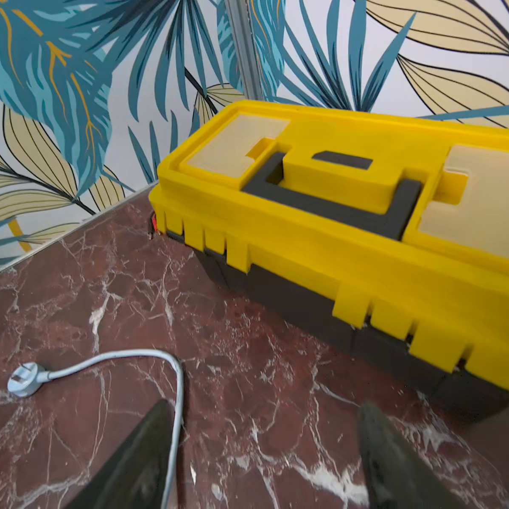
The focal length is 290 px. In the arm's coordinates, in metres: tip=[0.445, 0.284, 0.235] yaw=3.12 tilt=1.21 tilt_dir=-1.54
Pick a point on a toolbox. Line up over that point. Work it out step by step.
Toolbox: at (434, 272)
Where the gripper would land: (296, 488)
Gap right in the picture ≈ 0.091 m
Gap up in the picture ≈ 0.073 m
Picture right, in the arm's axes = (cos(yaw), sin(yaw)) = (cos(3.12), sin(3.12)) = (-1.000, 0.022)
Picture up, in the arm's axes = (-sin(yaw), cos(yaw)) = (-0.022, -1.000)
Move = gap right × picture right + gap up × picture up = 0.091 × (-1.000, 0.022) + 0.073 × (-0.022, -1.000) = (-0.093, -0.071) m
New position = tip + move = (0.445, 0.284) + (-0.093, -0.071) = (0.352, 0.213) m
Length of the move = √((-0.093)² + (-0.071)²) = 0.117 m
Lined up before moving (within 0.02 m)? 0.117 ≥ 0.02, so no
